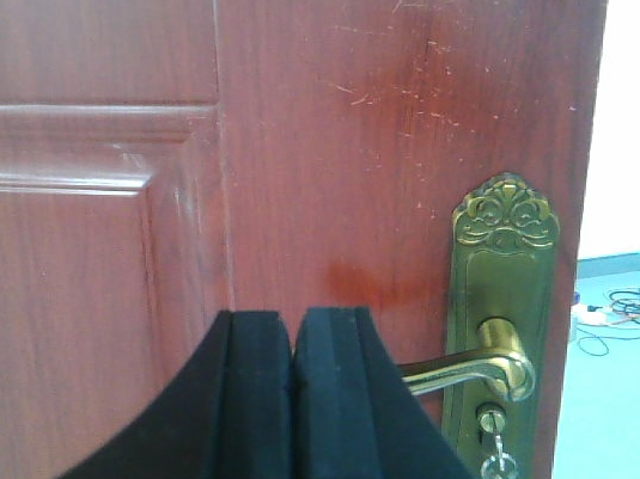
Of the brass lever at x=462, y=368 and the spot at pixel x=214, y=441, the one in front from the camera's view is the spot at pixel x=214, y=441.
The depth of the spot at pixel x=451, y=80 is 318mm.
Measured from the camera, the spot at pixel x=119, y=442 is 76mm away.
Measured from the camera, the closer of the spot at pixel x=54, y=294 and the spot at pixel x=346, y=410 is the spot at pixel x=346, y=410.
